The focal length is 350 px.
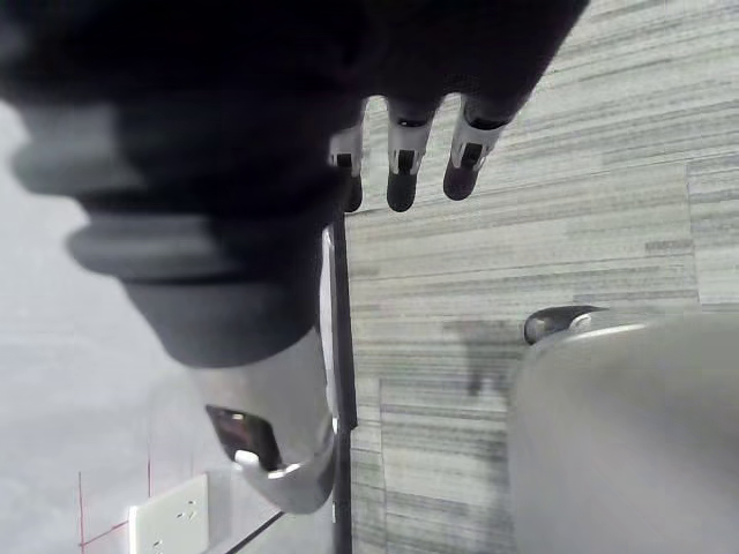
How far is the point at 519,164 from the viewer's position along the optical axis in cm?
62.8

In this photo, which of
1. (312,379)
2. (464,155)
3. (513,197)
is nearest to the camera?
(312,379)

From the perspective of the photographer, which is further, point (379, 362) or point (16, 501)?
point (379, 362)

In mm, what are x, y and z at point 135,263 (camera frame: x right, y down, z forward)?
(-35, -4, 55)

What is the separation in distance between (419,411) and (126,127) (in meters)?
0.68

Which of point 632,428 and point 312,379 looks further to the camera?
point 632,428

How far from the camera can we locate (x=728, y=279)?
0.49m

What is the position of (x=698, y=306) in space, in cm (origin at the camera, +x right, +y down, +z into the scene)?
(49.3, 2.5, 50.2)

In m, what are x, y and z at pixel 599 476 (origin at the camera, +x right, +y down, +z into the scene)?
(0.109, 0.085, 0.157)

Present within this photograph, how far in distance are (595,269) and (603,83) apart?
1.035 feet

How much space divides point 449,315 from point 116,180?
642mm

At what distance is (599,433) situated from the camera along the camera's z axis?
0.17 m

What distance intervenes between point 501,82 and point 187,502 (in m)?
0.49

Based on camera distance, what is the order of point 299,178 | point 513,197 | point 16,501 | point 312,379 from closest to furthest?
point 299,178 → point 312,379 → point 16,501 → point 513,197

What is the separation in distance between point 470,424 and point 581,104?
585mm

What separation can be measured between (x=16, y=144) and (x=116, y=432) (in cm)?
26.8

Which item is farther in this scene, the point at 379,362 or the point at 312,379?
the point at 379,362

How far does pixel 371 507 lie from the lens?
692mm

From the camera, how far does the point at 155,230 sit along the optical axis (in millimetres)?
52

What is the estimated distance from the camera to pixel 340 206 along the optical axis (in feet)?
0.23

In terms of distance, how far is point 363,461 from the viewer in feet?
2.33

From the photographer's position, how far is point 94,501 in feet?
1.03

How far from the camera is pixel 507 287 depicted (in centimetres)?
61.4
